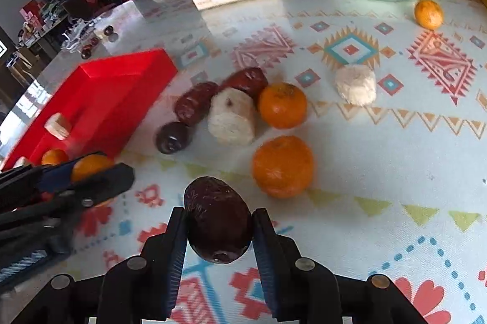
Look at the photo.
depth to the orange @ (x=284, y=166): 13 centimeters
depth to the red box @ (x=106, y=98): 33 centimeters
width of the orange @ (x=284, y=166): 4 centimeters
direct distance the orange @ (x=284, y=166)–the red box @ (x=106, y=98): 28 centimeters
